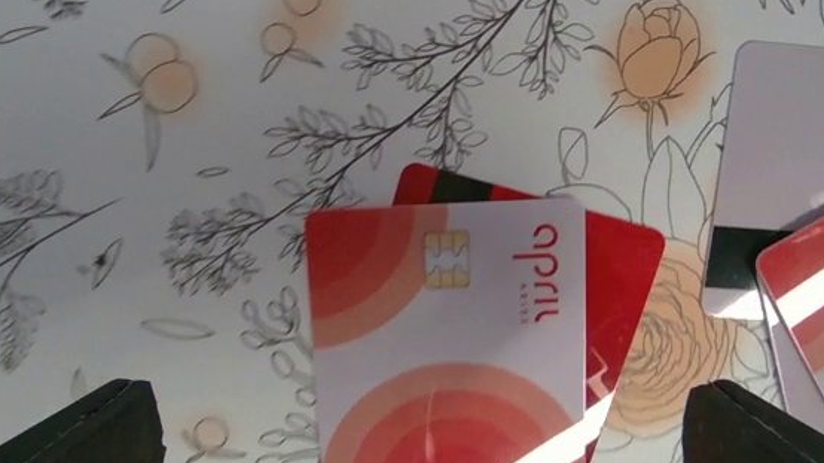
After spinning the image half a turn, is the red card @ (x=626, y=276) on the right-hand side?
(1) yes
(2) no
2
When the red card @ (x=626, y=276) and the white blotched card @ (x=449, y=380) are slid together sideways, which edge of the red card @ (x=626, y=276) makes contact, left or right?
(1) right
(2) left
2
